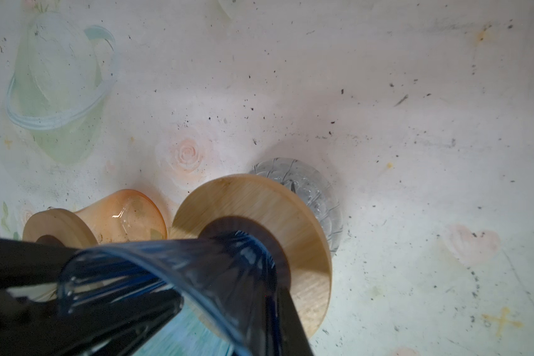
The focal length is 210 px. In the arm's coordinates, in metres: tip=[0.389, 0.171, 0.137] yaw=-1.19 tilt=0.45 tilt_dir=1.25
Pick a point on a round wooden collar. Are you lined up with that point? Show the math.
Round wooden collar: at (248, 197)
Where the gripper would land: (280, 275)
Error right in the image ~ -0.017 m
Error up in the image ~ 0.038 m
Image right, in the arm's axes = (cos(yaw), sin(yaw)) = (cos(-1.19), sin(-1.19)) = (0.372, -0.928)
Image up, in the arm's axes = (-sin(yaw), cos(yaw)) = (0.928, 0.372)
Move = error right * image right + error up * image up = -0.017 * (0.372, -0.928) + 0.038 * (0.928, 0.372) = (0.029, 0.030) m
Goal = tip + move = (0.389, 0.171) + (0.029, 0.030) = (0.418, 0.201) m
Length of the move = sqrt(0.029**2 + 0.030**2) = 0.042 m
Lined up (within 0.02 m)? 0.042 >= 0.02, so no
